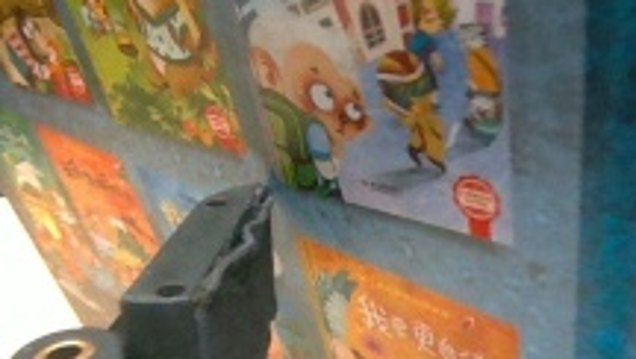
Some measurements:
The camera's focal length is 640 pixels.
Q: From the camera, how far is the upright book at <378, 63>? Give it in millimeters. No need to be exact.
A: 70 mm
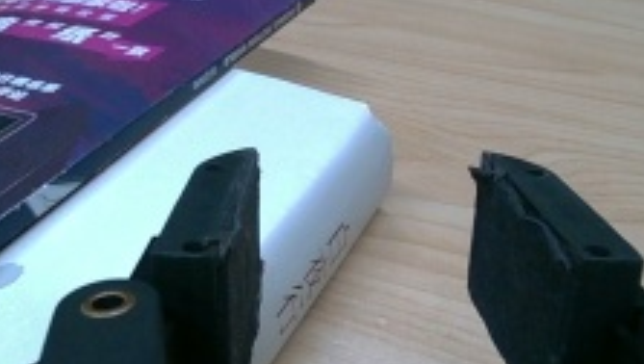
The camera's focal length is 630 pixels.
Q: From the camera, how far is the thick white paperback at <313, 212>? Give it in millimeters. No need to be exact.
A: 164 mm
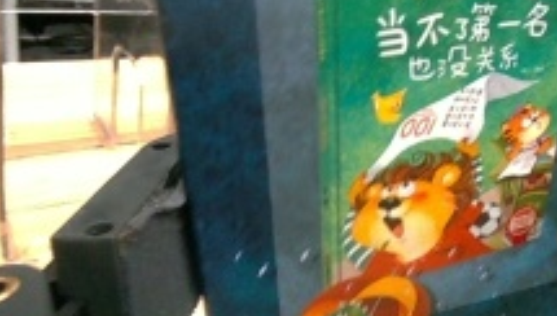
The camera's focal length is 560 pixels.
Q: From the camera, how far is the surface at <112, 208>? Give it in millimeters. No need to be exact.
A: 75 mm
